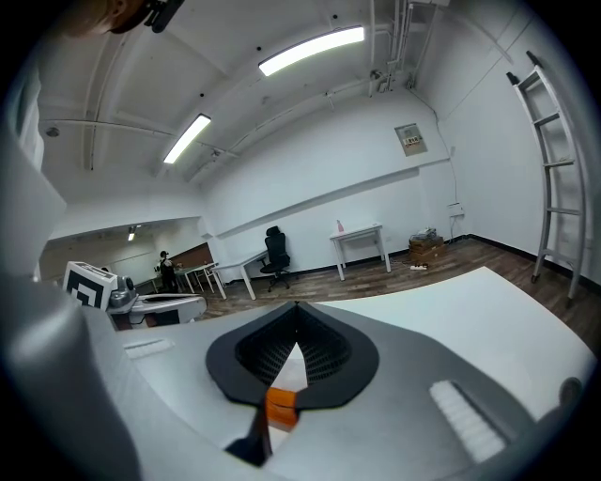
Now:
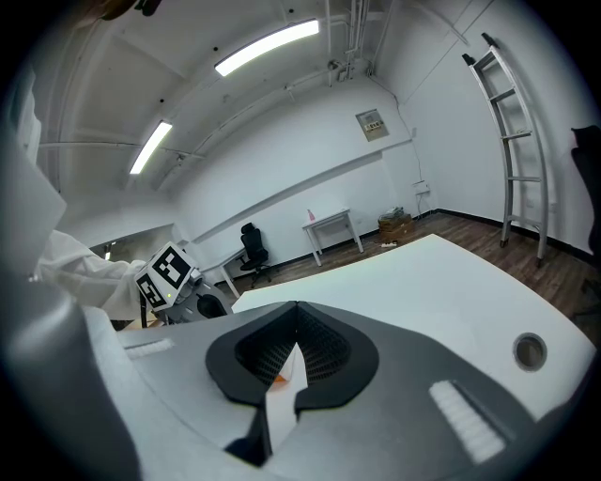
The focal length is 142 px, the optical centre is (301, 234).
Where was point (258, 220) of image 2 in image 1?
[285, 224]
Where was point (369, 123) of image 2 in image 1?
[408, 137]
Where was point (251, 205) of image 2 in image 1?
[280, 208]
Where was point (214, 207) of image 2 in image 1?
[243, 206]
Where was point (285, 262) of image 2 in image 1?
[306, 270]
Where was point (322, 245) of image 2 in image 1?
[347, 259]
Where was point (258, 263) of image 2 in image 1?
[279, 268]
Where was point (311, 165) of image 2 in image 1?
[345, 175]
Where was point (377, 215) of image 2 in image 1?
[409, 234]
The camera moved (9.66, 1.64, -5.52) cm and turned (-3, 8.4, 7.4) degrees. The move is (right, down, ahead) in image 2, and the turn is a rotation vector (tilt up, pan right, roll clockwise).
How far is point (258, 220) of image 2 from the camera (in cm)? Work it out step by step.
In image 1: (285, 224)
Lens distortion: small
Without the rotation = (285, 224) rotated by (3, -8.4, -7.4) degrees = (262, 220)
Parallax in x = 262 - 258 = 4 px, too small to triangulate
Estimated depth ≈ 256.5 cm
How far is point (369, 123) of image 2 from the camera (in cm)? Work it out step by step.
In image 1: (408, 137)
Lens distortion: too large to triangulate
Estimated depth ≈ 176.5 cm
